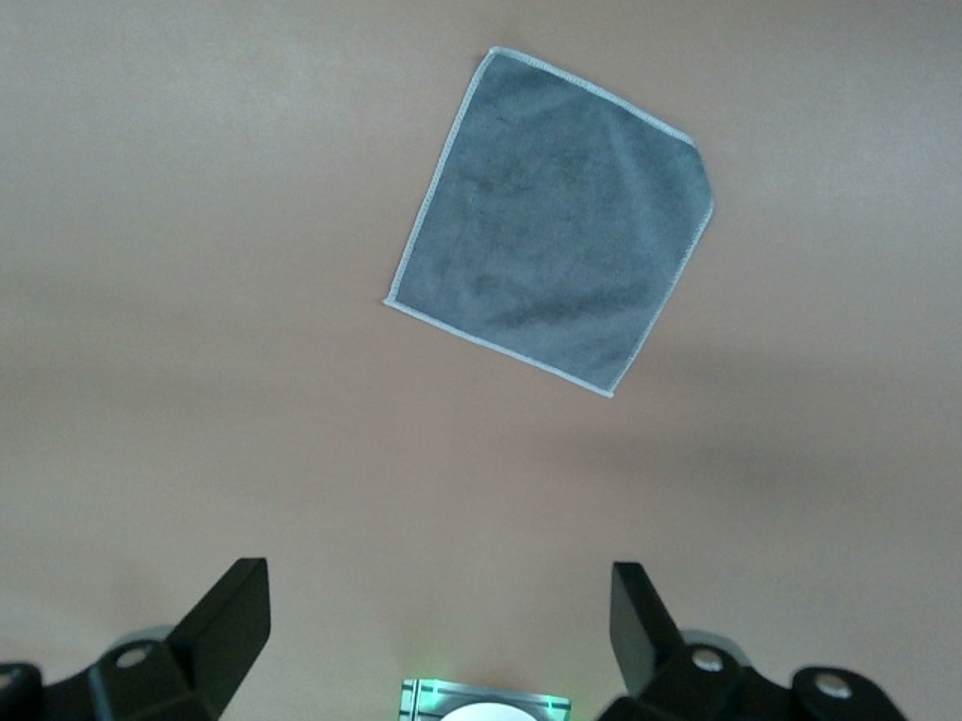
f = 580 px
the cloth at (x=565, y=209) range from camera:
51 centimetres
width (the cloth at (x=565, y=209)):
24 centimetres
